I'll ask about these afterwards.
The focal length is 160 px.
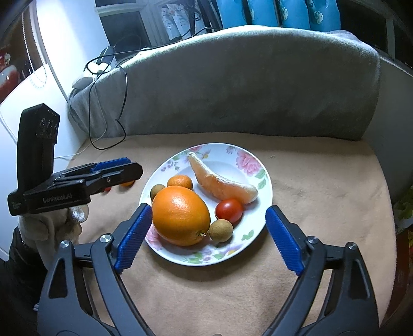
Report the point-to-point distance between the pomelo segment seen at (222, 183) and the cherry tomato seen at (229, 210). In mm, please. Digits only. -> 34
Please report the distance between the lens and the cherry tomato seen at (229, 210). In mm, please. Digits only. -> 171
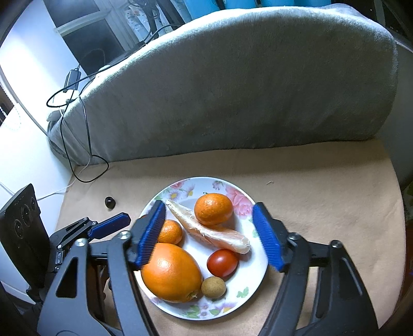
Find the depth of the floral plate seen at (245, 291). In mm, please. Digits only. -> 111
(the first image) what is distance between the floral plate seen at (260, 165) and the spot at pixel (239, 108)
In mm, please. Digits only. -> 118
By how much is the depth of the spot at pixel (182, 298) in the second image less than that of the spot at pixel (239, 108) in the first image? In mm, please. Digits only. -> 150
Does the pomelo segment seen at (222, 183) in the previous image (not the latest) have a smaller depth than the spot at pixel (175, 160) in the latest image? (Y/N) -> Y
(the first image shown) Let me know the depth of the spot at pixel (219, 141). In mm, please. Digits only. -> 301
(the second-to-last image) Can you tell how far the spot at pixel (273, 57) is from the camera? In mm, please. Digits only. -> 172
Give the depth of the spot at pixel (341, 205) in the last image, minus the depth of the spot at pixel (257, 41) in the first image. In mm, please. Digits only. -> -25
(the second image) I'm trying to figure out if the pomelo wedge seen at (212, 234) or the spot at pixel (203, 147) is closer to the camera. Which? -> pomelo wedge seen at (212, 234)
